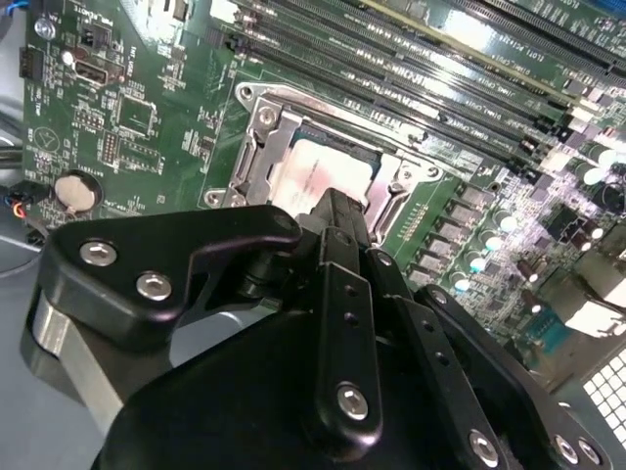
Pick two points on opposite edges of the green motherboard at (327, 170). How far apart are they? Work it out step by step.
True span ≈ 29.5 cm
Edges: (24, 170), (616, 170)
Span in the image = 616 − 24 = 592 px
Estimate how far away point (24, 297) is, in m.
0.188
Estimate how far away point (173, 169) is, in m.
0.194
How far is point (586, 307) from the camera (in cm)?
18.7
